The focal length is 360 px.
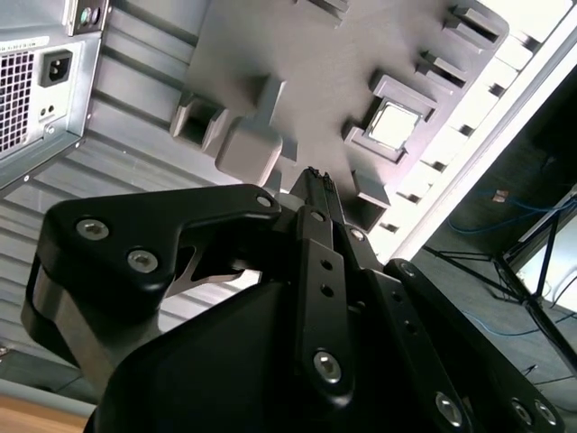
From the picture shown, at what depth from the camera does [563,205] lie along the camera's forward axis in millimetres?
1021

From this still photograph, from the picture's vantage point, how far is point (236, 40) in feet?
0.93

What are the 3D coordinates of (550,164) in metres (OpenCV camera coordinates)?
(0.914, -0.173, 1.228)

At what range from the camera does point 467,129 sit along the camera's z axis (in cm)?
32.4

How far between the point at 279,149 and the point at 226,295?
29.3 centimetres

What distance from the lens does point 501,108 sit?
12.24 inches

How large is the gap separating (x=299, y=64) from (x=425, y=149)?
137 millimetres

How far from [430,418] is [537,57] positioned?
334 millimetres

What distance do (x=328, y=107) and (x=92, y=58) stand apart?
0.20 metres

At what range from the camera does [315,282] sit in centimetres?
8.4

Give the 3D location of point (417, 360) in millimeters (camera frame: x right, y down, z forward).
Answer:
(27, 30, 74)

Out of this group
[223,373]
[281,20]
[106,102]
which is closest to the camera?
[223,373]

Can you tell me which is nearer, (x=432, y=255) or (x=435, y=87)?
(x=435, y=87)

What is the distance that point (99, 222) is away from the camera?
0.08 m

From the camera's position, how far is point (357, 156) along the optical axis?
33.2 cm

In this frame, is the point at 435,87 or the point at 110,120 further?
the point at 110,120

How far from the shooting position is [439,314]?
10.2 centimetres
